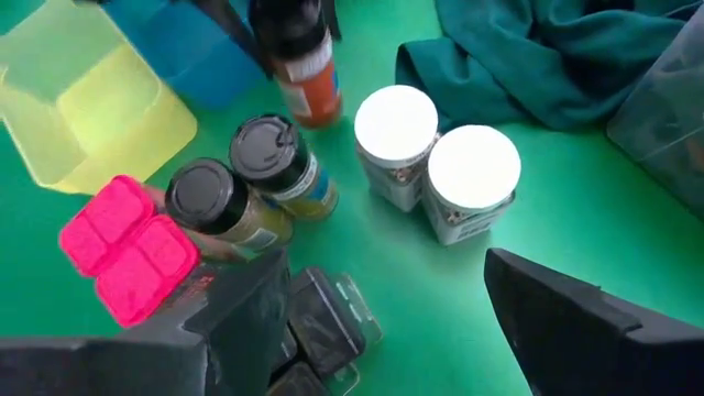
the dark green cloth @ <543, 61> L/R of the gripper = Right.
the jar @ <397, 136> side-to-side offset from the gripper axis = 13 mm to the right.
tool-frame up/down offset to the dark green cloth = 60 mm up.
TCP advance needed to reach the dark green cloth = 189 mm.
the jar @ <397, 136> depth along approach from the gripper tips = 99 mm.
